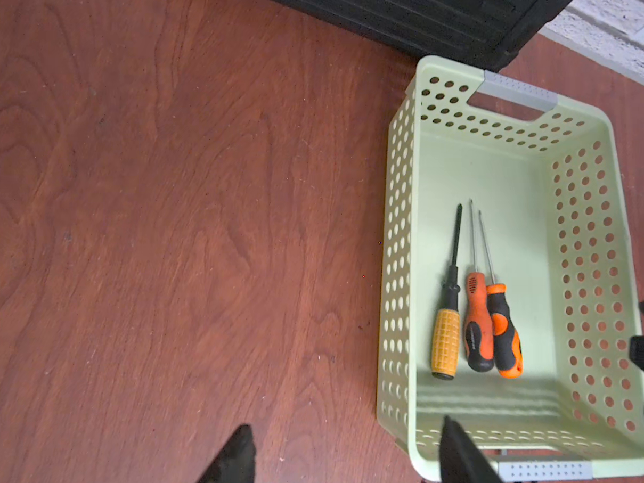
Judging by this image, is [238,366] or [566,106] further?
[566,106]

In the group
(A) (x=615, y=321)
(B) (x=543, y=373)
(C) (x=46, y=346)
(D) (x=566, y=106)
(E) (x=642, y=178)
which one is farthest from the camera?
(E) (x=642, y=178)

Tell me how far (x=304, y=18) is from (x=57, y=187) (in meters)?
0.27

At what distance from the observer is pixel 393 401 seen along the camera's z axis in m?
0.27

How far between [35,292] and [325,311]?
0.684 feet

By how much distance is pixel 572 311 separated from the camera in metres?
0.34

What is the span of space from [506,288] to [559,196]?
0.12 metres

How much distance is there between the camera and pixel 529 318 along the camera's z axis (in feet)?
1.14

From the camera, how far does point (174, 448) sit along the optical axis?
26.8 cm

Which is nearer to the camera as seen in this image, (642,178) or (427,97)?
(427,97)

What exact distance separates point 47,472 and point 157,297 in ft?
0.39

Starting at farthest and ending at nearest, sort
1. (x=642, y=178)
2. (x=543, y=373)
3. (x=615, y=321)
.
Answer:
(x=642, y=178)
(x=543, y=373)
(x=615, y=321)

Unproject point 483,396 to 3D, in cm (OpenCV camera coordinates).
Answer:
(14.9, 13.3, 32.0)

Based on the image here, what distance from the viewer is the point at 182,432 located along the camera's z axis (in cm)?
27.1

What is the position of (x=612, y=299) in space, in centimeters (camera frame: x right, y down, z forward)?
(25.6, 4.8, 29.7)

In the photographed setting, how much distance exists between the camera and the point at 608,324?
0.30 m

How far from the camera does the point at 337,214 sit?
0.33 m

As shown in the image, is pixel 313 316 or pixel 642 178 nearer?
pixel 313 316

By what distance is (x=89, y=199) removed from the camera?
291mm

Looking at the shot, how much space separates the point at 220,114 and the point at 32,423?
0.819ft

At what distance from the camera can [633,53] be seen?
47.3cm

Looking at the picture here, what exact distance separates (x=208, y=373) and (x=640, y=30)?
2.159 feet

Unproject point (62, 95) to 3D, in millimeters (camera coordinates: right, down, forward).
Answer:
(-206, -110, 304)
